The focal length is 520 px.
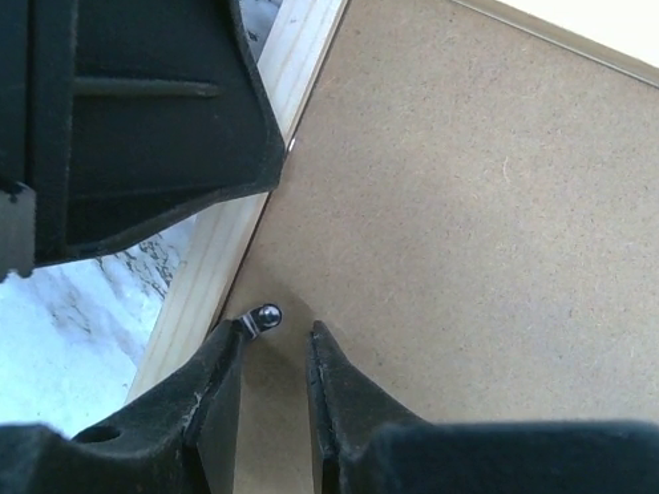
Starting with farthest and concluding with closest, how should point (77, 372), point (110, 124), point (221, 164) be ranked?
point (77, 372), point (221, 164), point (110, 124)

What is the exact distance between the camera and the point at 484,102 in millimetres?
145

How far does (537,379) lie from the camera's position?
15.1 centimetres

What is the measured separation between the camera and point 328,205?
5.83 inches

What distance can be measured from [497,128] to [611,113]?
1.21 inches

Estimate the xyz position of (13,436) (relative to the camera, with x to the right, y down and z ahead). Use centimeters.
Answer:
(-2.1, 1.3, 3.3)

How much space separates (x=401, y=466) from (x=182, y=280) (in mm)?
113

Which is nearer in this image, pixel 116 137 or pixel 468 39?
pixel 116 137

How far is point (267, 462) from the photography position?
0.513ft

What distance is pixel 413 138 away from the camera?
146mm

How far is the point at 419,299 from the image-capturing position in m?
0.150

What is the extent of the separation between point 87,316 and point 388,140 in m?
0.108

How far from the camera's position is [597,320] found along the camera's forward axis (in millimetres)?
150

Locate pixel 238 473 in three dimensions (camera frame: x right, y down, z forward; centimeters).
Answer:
(-2.8, 7.0, 15.8)

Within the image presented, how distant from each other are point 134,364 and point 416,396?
0.089 m

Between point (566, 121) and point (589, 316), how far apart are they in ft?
0.180

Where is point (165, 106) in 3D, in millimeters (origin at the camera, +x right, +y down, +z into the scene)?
(-29, -25, 91)

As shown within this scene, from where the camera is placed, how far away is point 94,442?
6.6 centimetres

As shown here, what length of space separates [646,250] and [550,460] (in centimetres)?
13.8

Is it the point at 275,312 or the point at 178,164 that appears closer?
the point at 178,164

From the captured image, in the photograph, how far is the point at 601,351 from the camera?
0.494 ft

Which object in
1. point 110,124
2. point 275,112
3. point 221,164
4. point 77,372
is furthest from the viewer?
point 77,372

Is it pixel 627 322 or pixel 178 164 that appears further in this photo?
pixel 627 322
